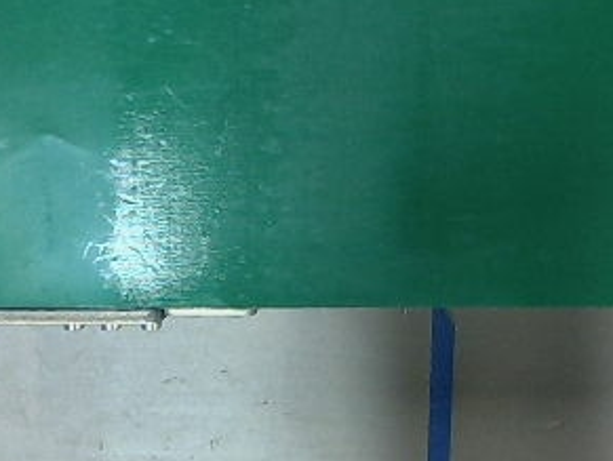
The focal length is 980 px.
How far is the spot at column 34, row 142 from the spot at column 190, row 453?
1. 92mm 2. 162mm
2
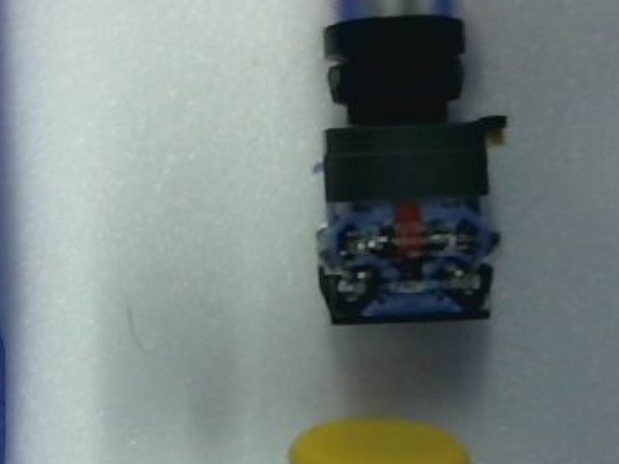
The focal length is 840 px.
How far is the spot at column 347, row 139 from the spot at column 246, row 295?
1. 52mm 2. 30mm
1
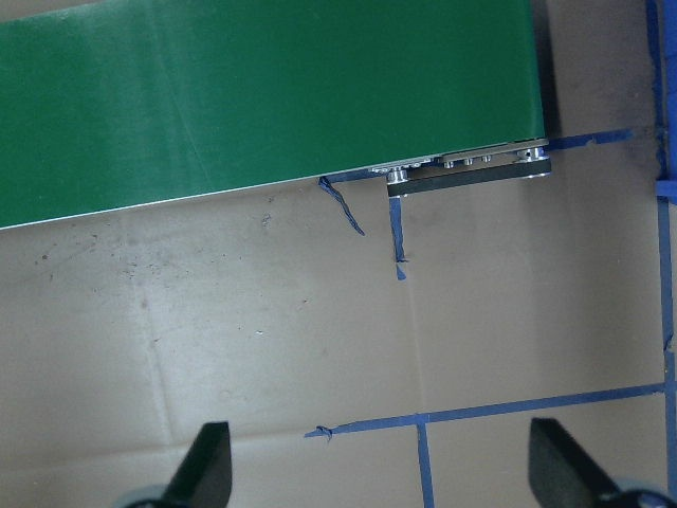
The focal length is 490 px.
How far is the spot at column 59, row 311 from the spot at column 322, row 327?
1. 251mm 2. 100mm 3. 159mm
1
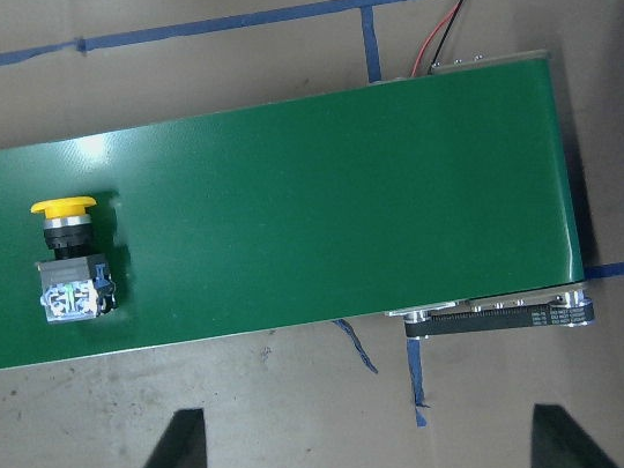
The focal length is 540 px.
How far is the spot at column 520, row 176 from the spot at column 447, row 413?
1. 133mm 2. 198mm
2
